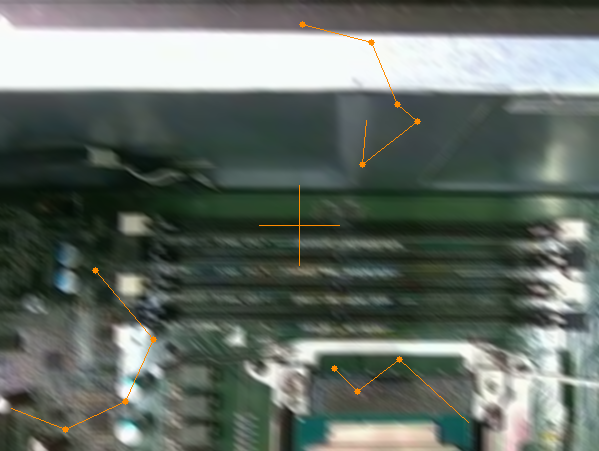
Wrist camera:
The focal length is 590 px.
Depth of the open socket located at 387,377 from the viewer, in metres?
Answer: 0.208
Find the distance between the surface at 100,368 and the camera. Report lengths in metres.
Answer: 0.217
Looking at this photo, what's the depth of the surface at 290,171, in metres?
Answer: 0.189
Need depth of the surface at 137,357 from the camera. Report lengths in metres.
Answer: 0.217
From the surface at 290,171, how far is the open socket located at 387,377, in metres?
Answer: 0.081
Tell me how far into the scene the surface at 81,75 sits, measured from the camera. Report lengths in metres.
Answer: 0.067
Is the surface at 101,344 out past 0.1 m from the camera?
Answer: Yes
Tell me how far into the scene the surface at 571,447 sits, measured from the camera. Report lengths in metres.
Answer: 0.202
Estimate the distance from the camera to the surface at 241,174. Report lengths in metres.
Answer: 0.200
